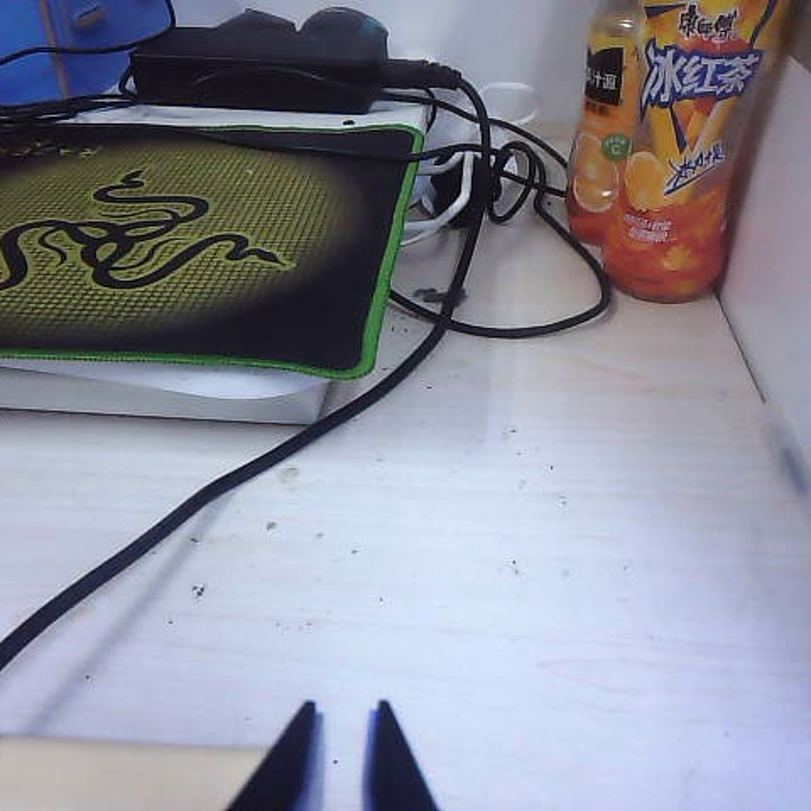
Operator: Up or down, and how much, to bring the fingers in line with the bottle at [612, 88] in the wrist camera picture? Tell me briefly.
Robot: Around 0.7 centimetres up, I think.
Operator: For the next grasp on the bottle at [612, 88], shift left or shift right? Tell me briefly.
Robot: My answer: right.
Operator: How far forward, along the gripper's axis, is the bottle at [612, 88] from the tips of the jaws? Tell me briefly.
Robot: Close to 39.2 centimetres.
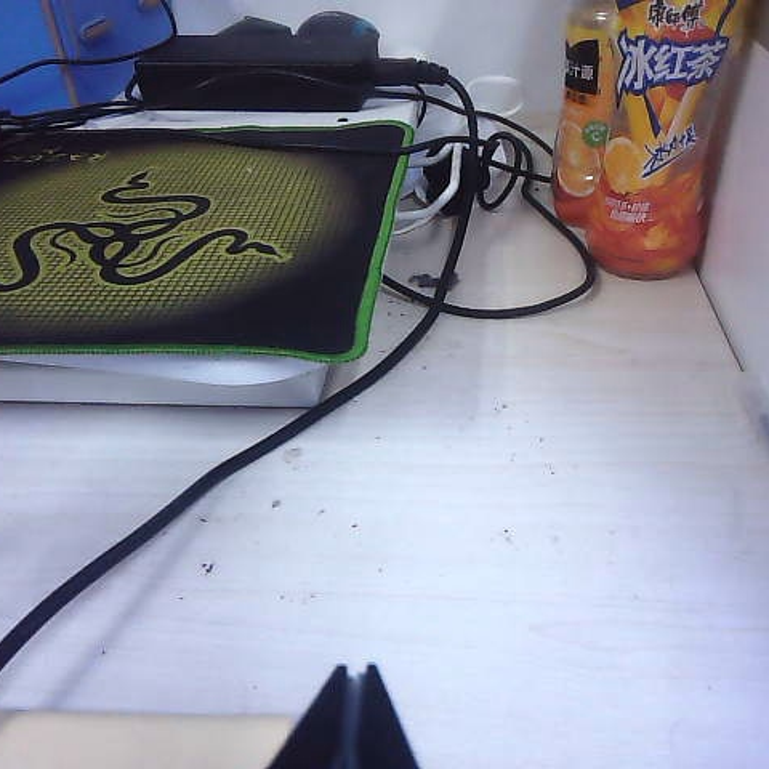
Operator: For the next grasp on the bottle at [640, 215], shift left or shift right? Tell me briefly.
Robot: My answer: right.
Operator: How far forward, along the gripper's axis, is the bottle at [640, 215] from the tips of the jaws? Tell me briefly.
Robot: Close to 33.7 centimetres.
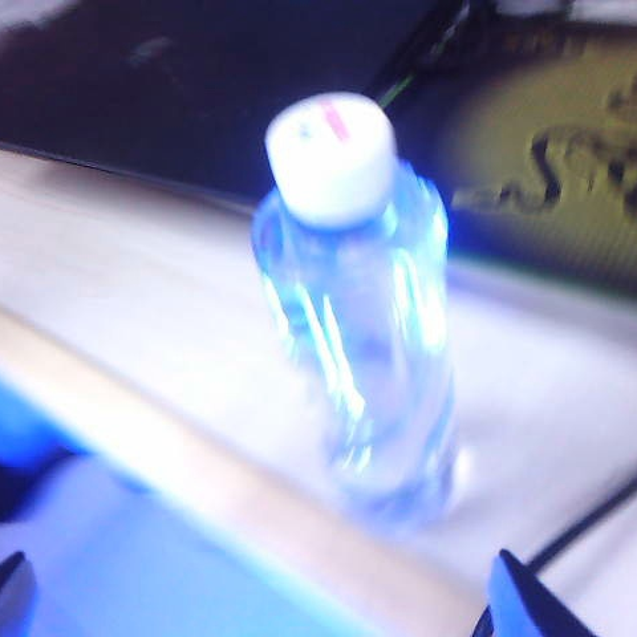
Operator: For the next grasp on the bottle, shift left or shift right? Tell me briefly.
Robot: My answer: right.
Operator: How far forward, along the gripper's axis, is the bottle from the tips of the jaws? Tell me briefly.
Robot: Close to 7.4 centimetres.
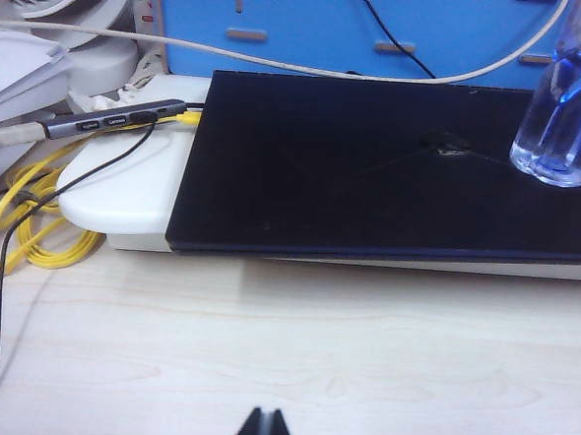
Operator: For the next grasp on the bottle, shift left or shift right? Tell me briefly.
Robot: My answer: right.
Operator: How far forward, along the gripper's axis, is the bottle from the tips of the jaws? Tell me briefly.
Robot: Close to 23.1 centimetres.
